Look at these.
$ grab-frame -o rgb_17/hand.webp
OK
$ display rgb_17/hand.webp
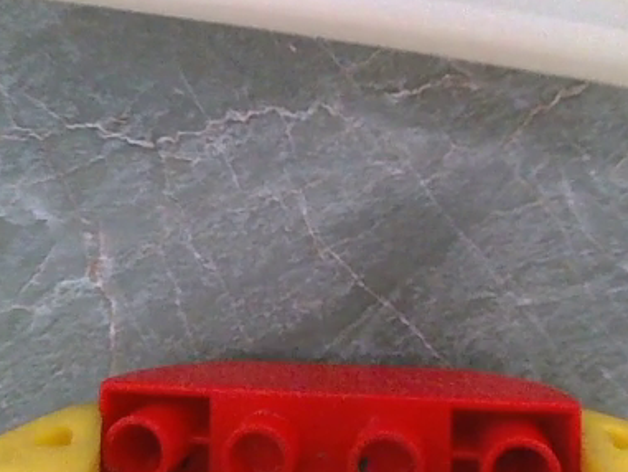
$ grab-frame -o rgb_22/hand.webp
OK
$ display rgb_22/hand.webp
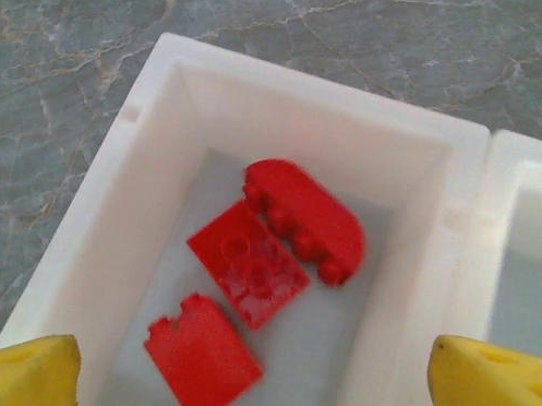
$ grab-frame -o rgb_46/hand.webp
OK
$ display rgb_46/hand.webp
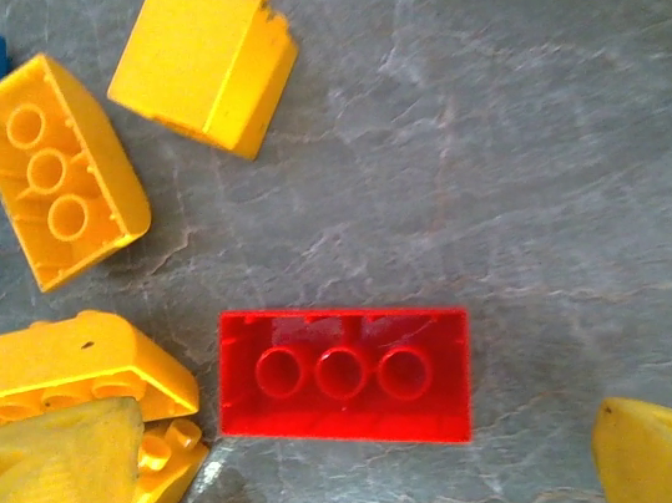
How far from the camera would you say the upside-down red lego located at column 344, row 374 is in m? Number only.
0.126
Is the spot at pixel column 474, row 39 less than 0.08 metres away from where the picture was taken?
no
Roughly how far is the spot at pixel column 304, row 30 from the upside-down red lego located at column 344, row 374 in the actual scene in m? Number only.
0.106
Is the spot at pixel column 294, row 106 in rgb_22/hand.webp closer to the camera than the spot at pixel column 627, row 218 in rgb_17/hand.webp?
no
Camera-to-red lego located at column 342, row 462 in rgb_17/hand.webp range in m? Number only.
0.078
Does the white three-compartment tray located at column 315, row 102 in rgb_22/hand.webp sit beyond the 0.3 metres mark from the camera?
no
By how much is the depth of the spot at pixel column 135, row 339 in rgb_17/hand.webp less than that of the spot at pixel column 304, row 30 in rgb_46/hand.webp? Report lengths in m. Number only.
0.038
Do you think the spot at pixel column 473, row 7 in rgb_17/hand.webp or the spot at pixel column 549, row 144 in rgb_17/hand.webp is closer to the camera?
spot at pixel column 473, row 7 in rgb_17/hand.webp
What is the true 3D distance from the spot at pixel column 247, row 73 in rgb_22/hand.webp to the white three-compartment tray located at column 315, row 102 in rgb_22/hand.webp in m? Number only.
0.026
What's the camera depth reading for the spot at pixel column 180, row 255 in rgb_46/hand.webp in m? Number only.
0.159
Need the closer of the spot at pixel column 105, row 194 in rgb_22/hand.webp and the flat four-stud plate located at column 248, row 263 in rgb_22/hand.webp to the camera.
spot at pixel column 105, row 194 in rgb_22/hand.webp
